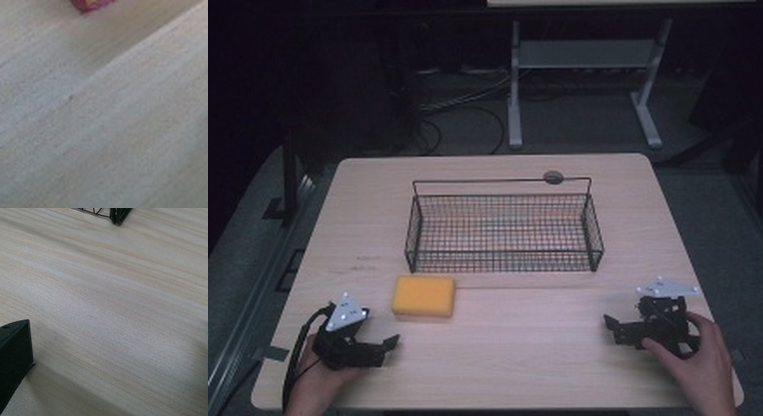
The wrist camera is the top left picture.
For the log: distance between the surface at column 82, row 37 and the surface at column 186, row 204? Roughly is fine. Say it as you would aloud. Five centimetres.
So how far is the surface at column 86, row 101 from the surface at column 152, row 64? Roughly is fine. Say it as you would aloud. Two centimetres.
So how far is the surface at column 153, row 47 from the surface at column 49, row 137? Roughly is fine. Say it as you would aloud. Four centimetres.
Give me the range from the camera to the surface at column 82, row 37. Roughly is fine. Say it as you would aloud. Twelve centimetres.
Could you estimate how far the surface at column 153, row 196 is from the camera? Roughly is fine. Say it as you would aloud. Ten centimetres.
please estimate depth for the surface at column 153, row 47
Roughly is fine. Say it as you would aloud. Twelve centimetres.
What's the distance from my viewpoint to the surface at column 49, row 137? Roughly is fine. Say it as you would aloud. Eleven centimetres.
